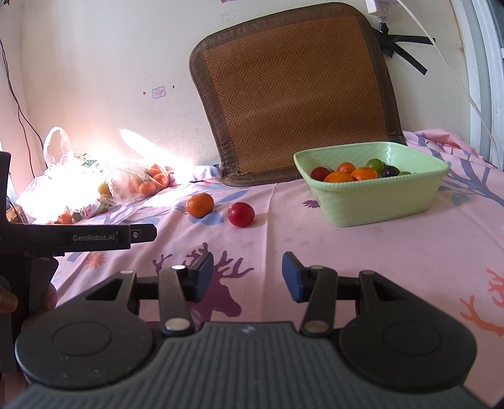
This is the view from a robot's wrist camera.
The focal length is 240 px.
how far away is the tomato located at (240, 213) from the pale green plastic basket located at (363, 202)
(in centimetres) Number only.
13.1
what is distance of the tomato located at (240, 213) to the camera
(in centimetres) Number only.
26.1
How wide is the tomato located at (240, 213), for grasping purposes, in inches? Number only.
1.2
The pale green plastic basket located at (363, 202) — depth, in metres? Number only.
0.200
